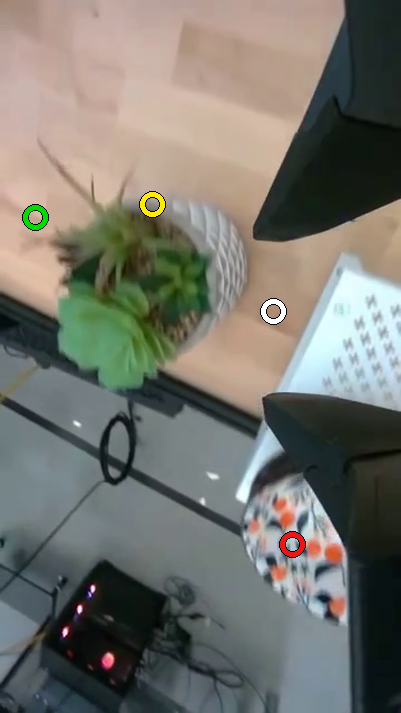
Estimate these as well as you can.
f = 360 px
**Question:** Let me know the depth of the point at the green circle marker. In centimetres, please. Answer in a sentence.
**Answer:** Its depth is about 44.7 centimetres.

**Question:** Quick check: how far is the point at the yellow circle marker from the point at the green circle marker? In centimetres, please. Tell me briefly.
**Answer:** ~25.5 centimetres

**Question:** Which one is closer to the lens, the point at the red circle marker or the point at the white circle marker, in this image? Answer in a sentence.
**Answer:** The point at the red circle marker is nearer.

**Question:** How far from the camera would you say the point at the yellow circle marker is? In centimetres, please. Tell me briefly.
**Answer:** Close to 26.8 centimetres.

